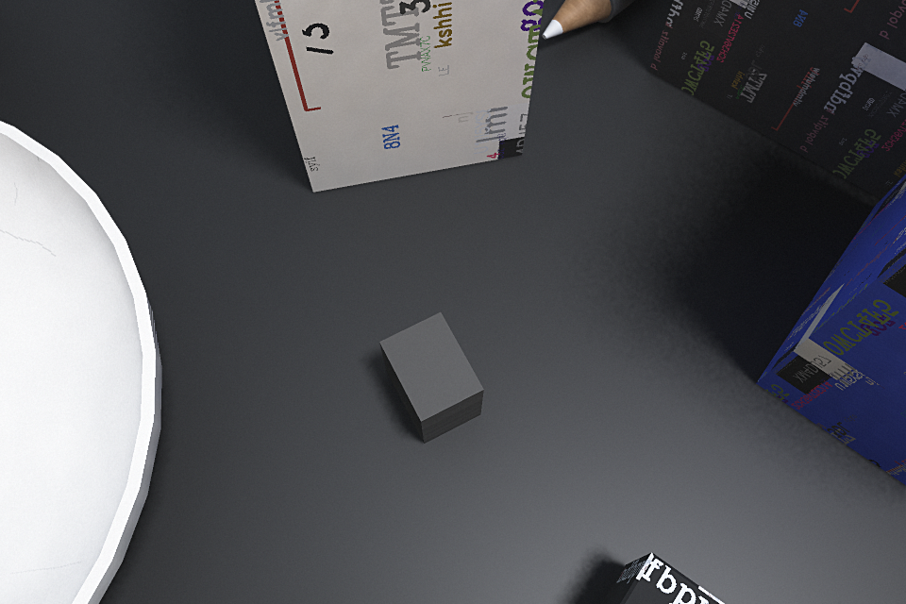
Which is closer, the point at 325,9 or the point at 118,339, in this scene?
the point at 325,9

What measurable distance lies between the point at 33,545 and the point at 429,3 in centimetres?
17.6

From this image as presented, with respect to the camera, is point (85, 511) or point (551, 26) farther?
point (551, 26)

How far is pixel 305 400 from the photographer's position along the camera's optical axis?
25.3 centimetres

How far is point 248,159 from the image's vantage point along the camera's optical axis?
284mm

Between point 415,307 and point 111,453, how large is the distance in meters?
0.095

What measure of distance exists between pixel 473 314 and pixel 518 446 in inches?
1.68

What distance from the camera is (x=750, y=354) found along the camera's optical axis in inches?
10.19

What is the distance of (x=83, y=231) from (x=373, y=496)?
108 mm

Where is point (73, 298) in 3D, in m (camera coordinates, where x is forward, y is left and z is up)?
(0.247, 0.109, 0.001)

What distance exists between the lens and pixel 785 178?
281 millimetres

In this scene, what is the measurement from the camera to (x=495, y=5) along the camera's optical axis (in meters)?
0.214

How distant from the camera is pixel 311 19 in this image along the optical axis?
205mm

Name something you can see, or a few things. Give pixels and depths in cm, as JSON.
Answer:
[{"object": "block", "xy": [432, 377], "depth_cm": 22.8}]

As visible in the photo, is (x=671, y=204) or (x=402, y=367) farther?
(x=671, y=204)

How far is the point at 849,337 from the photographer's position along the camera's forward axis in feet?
0.673

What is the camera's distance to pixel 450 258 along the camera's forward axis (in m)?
0.271

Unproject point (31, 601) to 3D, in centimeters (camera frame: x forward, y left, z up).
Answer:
(22.0, 10.8, -7.6)
